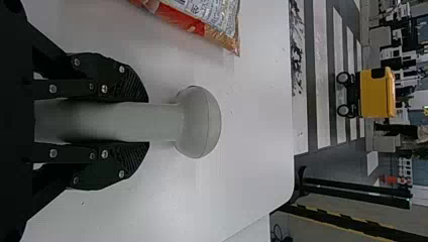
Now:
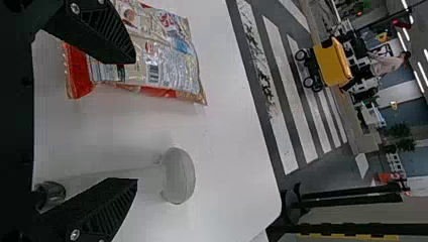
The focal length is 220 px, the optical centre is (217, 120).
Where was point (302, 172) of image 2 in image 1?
[310, 157]
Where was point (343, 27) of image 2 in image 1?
[400, 12]
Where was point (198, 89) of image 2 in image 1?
[233, 31]
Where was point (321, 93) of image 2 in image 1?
hidden
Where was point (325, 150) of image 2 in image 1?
[339, 140]
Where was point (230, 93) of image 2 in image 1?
[267, 50]
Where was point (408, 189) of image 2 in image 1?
[410, 196]
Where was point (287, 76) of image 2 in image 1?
[321, 54]
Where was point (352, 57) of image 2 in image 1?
[398, 49]
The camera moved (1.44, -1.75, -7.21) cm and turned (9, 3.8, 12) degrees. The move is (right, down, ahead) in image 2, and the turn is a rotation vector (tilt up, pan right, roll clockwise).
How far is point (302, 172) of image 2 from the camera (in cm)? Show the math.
Same point in image 1: (310, 157)
Lens distortion: small
Corrected for the turn = (310, 157) rotated by (-9, -3.8, -12) degrees = (305, 173)
Shift in x = 305 - 302 = 3 px, too small to triangulate
Estimated depth: about 265.8 cm
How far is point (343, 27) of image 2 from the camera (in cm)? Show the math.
Same point in image 1: (400, 12)
Lens distortion: small
Corrected for the turn = (400, 12) rotated by (-9, -3.8, -12) degrees = (346, 26)
Shift in x = 346 - 343 = 3 px, too small to triangulate
Estimated depth: about 771.8 cm
